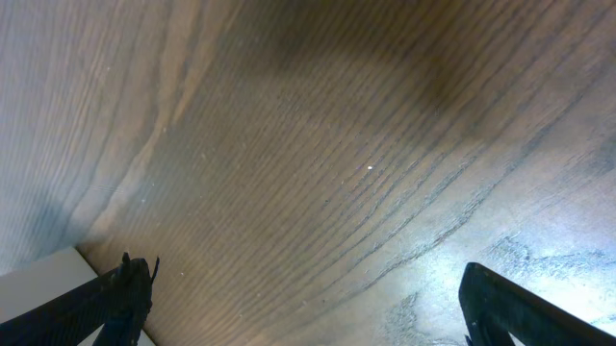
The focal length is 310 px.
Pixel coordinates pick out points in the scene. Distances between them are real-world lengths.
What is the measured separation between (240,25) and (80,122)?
0.181 metres

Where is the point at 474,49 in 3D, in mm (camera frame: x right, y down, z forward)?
(72, -52, 132)

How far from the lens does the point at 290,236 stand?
19.8cm

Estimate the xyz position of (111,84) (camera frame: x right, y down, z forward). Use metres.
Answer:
(-0.146, -0.066, 0.234)

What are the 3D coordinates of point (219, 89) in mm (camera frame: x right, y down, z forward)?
(-53, -51, 193)

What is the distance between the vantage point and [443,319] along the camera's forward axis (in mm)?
168

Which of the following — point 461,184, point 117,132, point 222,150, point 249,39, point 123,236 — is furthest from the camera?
point 123,236

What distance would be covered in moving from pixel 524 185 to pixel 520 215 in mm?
14

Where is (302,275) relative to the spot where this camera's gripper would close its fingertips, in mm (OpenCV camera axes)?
(-1, 32, 106)

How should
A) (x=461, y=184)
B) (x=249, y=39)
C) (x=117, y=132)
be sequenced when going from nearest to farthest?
(x=461, y=184) → (x=249, y=39) → (x=117, y=132)

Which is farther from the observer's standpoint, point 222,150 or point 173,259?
point 173,259

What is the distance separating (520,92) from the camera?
12.9cm

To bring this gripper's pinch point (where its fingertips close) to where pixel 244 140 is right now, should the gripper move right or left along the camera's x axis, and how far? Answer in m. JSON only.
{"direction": "left", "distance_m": 0.037}

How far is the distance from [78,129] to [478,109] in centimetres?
29.9

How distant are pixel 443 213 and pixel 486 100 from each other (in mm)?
57

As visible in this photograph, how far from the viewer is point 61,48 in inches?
9.78

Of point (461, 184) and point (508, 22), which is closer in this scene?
point (508, 22)

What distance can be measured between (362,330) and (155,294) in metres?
0.189

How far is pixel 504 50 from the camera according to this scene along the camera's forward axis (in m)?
0.127

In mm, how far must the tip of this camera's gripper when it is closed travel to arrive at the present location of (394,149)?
89

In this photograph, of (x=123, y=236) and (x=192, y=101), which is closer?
(x=192, y=101)

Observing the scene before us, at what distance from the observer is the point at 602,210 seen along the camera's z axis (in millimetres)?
127

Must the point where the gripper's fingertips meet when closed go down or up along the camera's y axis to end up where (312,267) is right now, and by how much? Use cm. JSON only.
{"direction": "down", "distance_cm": 2.6}

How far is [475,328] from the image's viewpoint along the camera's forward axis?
0.286 feet

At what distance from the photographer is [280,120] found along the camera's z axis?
7.08 inches

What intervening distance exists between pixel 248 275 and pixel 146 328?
15.4 centimetres

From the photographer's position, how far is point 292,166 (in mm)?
184
